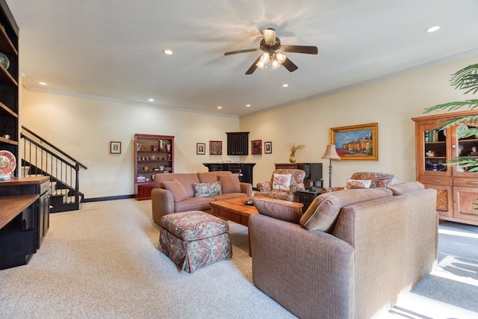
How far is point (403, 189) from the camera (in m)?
2.07
